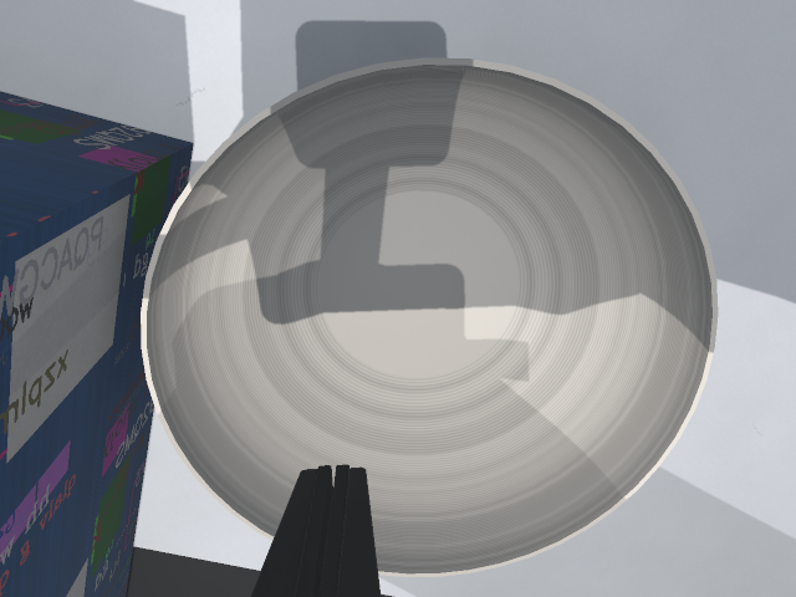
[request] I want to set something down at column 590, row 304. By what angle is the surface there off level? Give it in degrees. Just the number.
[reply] 40
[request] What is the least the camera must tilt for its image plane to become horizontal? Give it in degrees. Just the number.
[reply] 22
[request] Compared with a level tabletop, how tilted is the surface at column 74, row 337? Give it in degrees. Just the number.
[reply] 90
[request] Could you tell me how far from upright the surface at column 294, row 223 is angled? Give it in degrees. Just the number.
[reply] 52
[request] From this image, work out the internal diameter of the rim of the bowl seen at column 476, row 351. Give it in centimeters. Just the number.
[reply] 13.0
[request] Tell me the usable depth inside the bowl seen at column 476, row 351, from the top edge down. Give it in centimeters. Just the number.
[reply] 4.7
